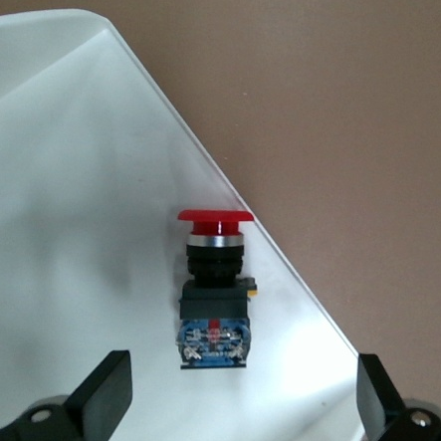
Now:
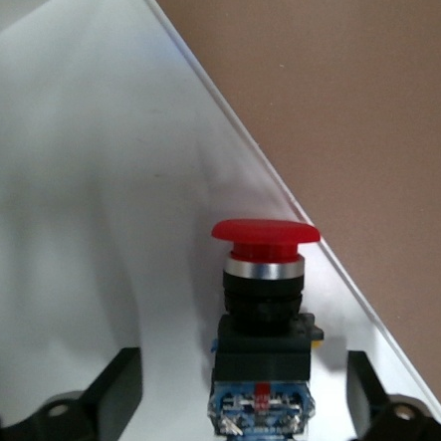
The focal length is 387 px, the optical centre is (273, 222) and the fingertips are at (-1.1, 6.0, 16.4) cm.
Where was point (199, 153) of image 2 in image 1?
[169, 163]
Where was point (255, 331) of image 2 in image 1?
[209, 285]
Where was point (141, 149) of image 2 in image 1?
[126, 161]
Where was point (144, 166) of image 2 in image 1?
[129, 173]
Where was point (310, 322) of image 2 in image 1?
[250, 280]
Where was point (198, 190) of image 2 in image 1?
[169, 188]
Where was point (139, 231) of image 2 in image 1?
[126, 220]
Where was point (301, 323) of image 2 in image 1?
[243, 280]
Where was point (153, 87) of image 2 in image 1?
[135, 116]
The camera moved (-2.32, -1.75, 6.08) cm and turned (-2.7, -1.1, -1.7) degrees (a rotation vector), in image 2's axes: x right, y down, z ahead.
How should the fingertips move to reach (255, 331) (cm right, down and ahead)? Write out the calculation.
Same point in image 1: (209, 285)
Lens distortion: small
With the camera's turn undone = (209, 285) rotated by (2.7, 1.1, 1.7) degrees = (215, 264)
Shift in y = 264 - 331 = -67 px
Pixels from centre = 264 - 222 = 42 px
Depth = (focal length * move down - pixels from centre * move ahead) / shift = (387 * (-1.75) - 42 * 6.08) / (-67) = (-677.25 - 255.36) / (-67) = -932.61 / (-67) = 13.9 cm
Right of the camera = (x - centre x) * depth / focal length = (255 - 273) * 13.9 / 387 = -0.6 cm
Down from the camera = (y - centre y) * depth / focal length = (331 - 222) * 13.9 / 387 = 3.9 cm
Offset = (right, down, depth) - fingertips = (-0.6, 3.9, 13.9) - (-1.1, 6.0, 16.4) = (0.5, -2.1, -2.5) cm
Between the fingers? no
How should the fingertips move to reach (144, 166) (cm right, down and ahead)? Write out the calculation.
Same point in image 1: (129, 173)
Lens distortion: small, but the parallax is too slight for a reliable depth
Depth: about 16.4 cm
Right of the camera = (x - centre x) * depth / focal length = (144 - 273) * 16.4 / 387 = -5.5 cm
Down from the camera = (y - centre y) * depth / focal length = (166 - 222) * 16.4 / 387 = -2.4 cm
Offset = (right, down, depth) - fingertips = (-5.5, -2.4, 16.4) - (-1.1, 6.0, 16.4) = (-4.4, -8.4, 0.0) cm
Between the fingers? no
